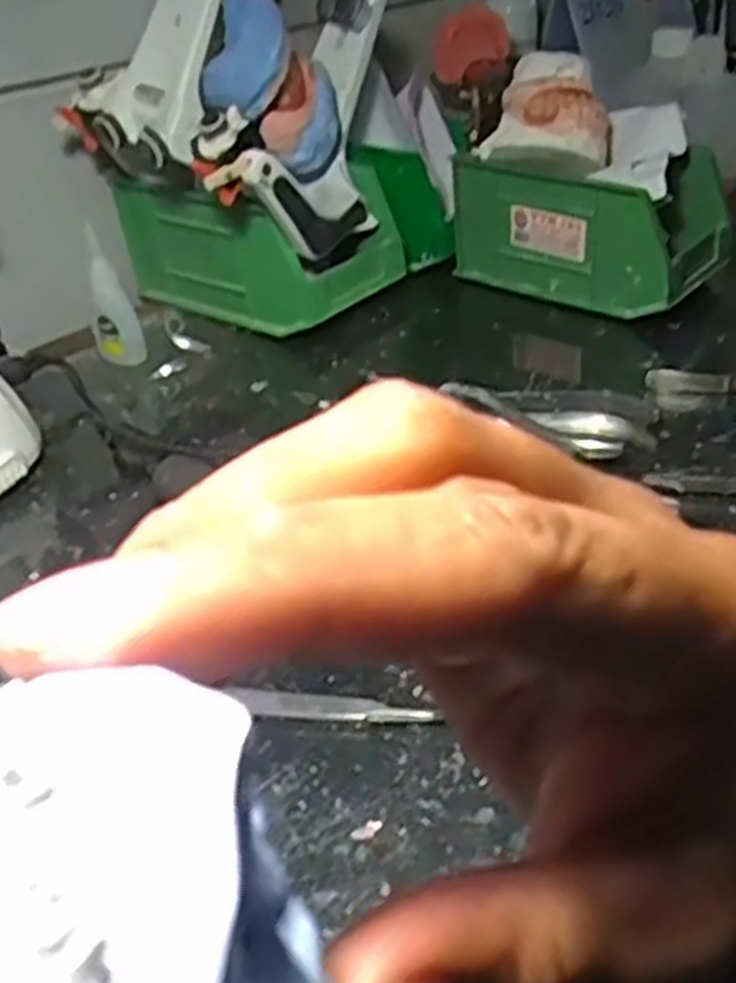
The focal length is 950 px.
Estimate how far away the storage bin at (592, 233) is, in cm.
65.7
